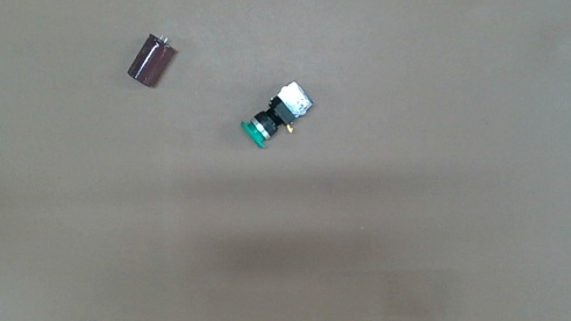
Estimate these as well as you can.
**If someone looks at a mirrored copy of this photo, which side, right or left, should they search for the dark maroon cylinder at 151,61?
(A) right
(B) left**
A

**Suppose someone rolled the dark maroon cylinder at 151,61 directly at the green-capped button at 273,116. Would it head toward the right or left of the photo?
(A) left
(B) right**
B

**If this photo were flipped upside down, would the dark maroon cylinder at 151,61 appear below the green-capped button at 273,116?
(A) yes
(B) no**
A

